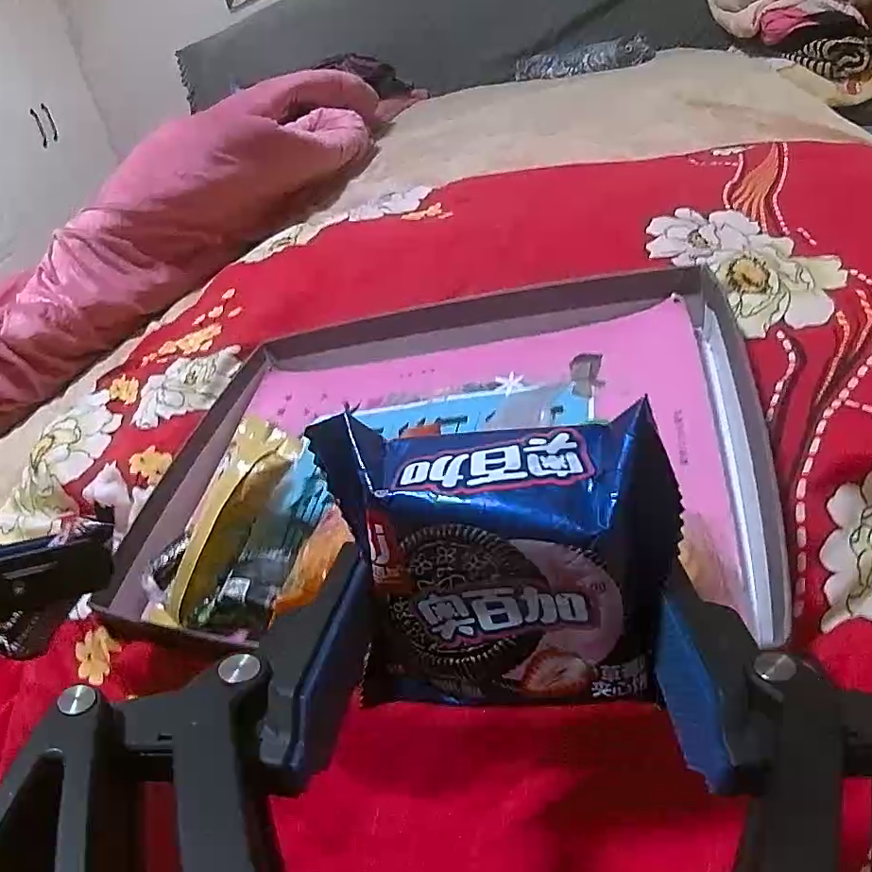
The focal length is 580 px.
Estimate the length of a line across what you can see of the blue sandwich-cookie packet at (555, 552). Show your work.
True size ≈ 5.6 cm
Edges: (368, 561), (677, 547)
Size in pixels = √((677 − 368)² + (561 − 547)²) = 309 px
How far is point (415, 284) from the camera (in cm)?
46.3
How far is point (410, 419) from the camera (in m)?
0.314
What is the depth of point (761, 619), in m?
0.162
